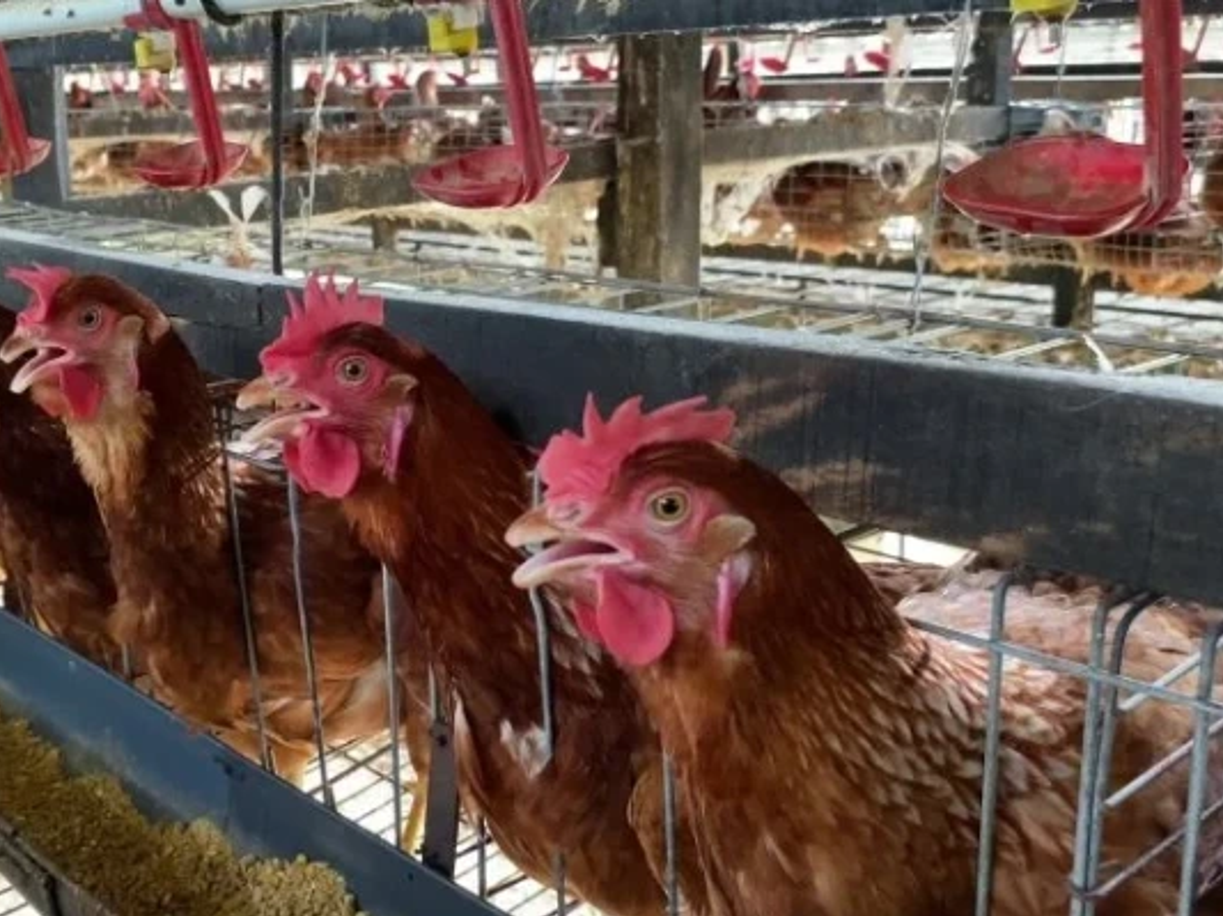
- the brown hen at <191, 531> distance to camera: 85 cm.
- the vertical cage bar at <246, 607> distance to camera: 87 cm.
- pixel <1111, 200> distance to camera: 51 cm.
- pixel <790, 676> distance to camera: 59 cm.
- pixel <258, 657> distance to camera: 87 cm.
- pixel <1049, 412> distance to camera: 55 cm.
